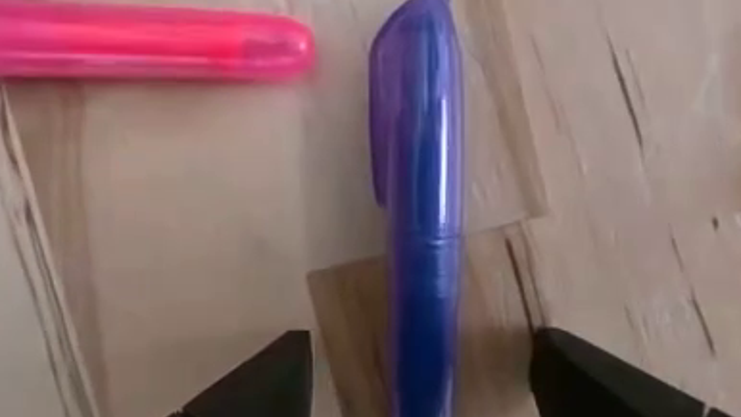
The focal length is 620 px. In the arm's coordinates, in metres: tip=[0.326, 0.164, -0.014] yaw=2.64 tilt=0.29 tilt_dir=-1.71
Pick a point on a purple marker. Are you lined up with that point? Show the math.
Purple marker: at (417, 246)
Going straight down, the gripper lands at: (432, 352)
Error right in the image ≈ -0.003 m
Error up in the image ≈ 0.020 m
Image right, in the arm's axes = (cos(yaw), sin(yaw)) = (cos(2.64), sin(2.64)) = (-0.877, 0.481)
Image up, in the arm's axes = (-sin(yaw), cos(yaw)) = (-0.481, -0.877)
Move = error right × image right + error up × image up = -0.003 × (-0.877, 0.481) + 0.020 × (-0.481, -0.877) = (-0.007, -0.019) m
Goal = tip + move = (0.326, 0.164) + (-0.007, -0.019) = (0.319, 0.145) m
Distance to move = √((-0.007)² + (-0.019)²) = 0.02025 m
Lined up (within 0.02 m)? 0.02025 ≥ 0.02, so no
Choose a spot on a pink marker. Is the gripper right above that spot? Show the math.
Pink marker: at (35, 31)
Going straight down, the gripper lands at: (432, 352)
Error right in the image ≈ -0.061 m
Error up in the image ≈ 0.052 m
Image right, in the arm's axes = (cos(yaw), sin(yaw)) = (cos(2.64), sin(2.64)) = (-0.877, 0.481)
Image up, in the arm's axes = (-sin(yaw), cos(yaw)) = (-0.481, -0.877)
Move = error right × image right + error up × image up = -0.061 × (-0.877, 0.481) + 0.052 × (-0.481, -0.877) = (0.028, -0.075) m
Goal = tip + move = (0.326, 0.164) + (0.028, -0.075) = (0.354, 0.089) m
Distance to move = √(0.028² + (-0.075)²) = 0.080 m
Lined up (within 0.02 m)? 0.080 ≥ 0.02, so no
